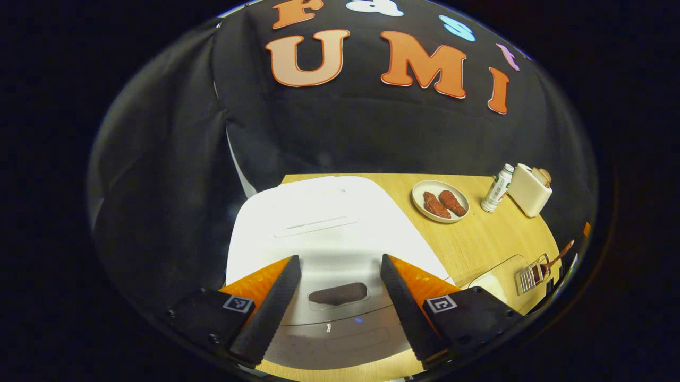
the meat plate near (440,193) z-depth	516 millimeters
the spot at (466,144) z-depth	584 millimeters
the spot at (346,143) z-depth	668 millimeters
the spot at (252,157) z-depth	745 millimeters
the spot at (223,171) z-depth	658 millimeters
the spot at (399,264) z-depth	130 millimeters
